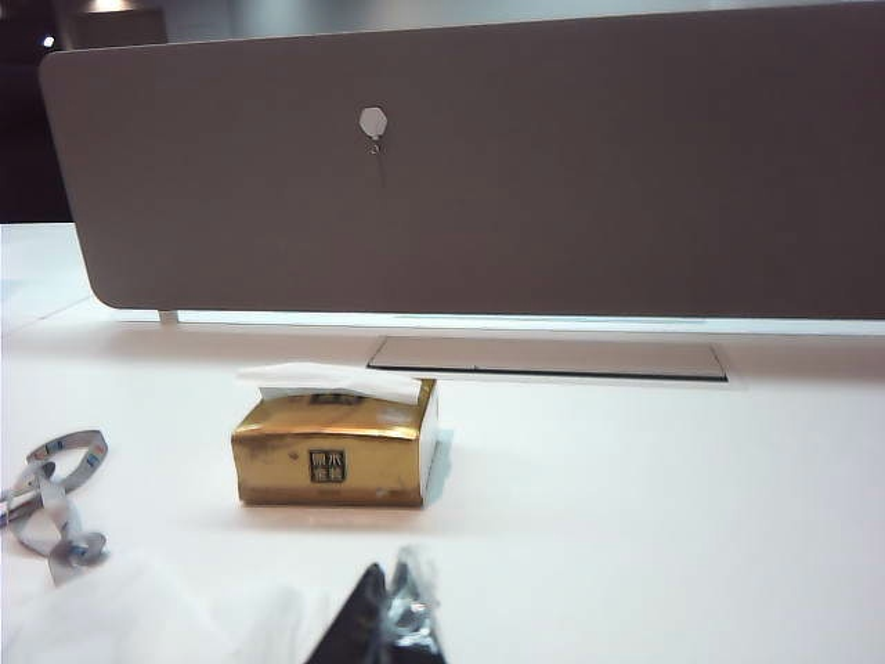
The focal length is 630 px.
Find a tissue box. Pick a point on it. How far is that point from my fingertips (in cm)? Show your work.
Where the fingertips would meet: pixel (391, 574), depth ≈ 9.6 cm
Tissue box: pixel (309, 448), depth ≈ 43.9 cm
Ahead = object depth - fingertip depth = 43.9 - 9.6 = 34.3 cm
Right of the fingertips ≈ -9.0 cm
Down from the fingertips ≈ 4.6 cm
Distance = √(ahead² + right² + down²) = √(34.3² + (-9.0)² + 4.6²) = 35.8 cm
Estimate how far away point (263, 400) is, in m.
0.48
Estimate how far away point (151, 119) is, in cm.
74.4
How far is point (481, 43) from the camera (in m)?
0.65
